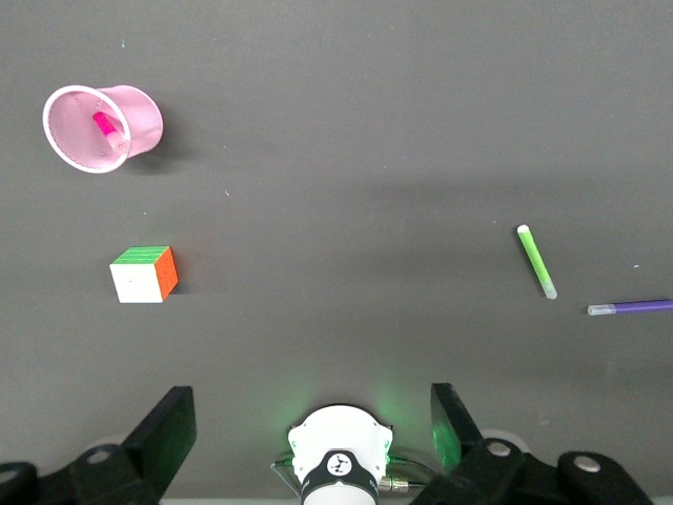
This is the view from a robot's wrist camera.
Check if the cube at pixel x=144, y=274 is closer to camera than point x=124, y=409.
yep
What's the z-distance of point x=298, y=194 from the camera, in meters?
0.556 meters
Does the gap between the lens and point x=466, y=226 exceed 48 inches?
nope
